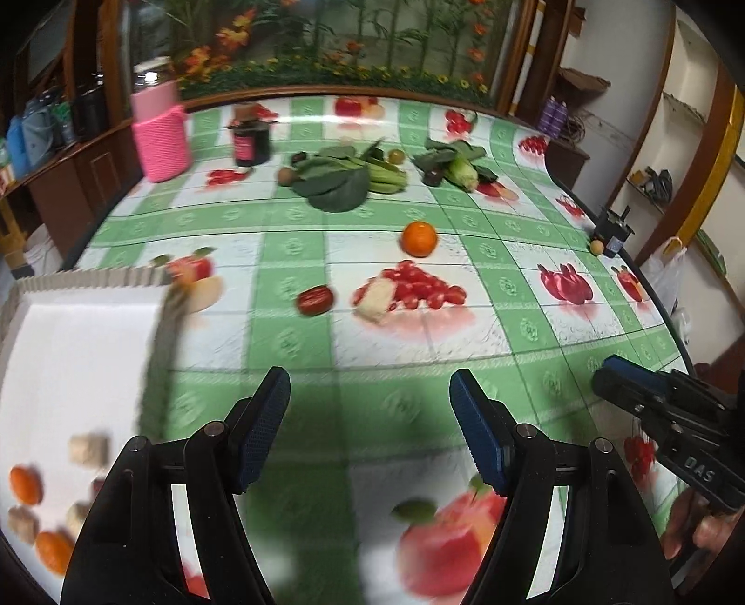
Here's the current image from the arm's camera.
Measure the width of the red jujube from the image. Tell me briefly.
Close to 28 millimetres.

Can you tell me whether the pink knitted jar at 161,140 or the red jujube is closer to the camera? Tell me briefly.
The red jujube is nearer.

Could you figure out which of the bok choy and the pale beige chunk is farther away? Tell me briefly.
The bok choy is farther.

Distance of the dark jar at 252,142 from the lens? Tell me briefly.
The camera is 317 millimetres from the dark jar at 252,142.

